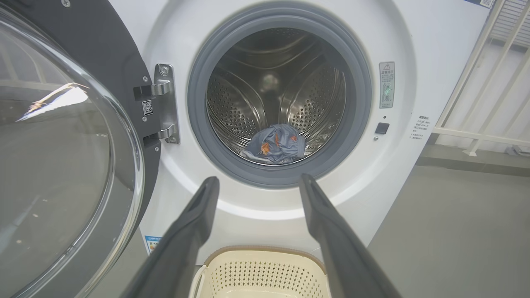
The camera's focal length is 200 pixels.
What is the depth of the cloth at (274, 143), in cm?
48.2
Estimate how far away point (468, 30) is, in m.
0.275
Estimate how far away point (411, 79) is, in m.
0.312
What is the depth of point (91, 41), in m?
0.182
